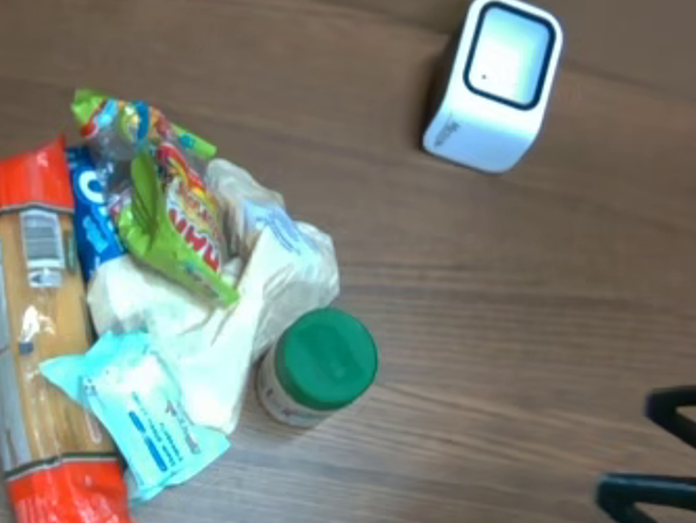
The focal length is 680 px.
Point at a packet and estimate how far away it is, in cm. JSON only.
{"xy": [115, 380], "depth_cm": 43.0}
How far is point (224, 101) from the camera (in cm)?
59.4
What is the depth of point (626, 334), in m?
0.608
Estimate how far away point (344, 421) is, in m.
0.526
